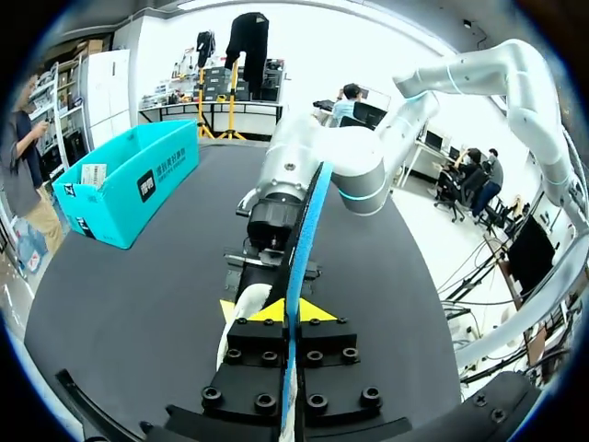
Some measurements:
In terms of depth, which comes first from the camera: pixel x=313, y=153 or pixel x=323, y=354? Tell me briefly.
=> Pretty sure it's pixel x=323, y=354.
Give the depth of pixel x=311, y=120 relative to the camera. Tell me briefly.
=> Approximately 330 mm.
Would you say pixel x=427, y=198 or pixel x=369, y=274 is farther from the camera? Tell me briefly.
=> Pixel x=427, y=198 is deeper.
What's the distance to pixel x=392, y=82 from the camera position? Tell me briefly.
=> It's 2070 mm away.
Checking: how far is pixel x=189, y=170 from my camera right now? Tell me briefly.
=> I'd say 527 mm.
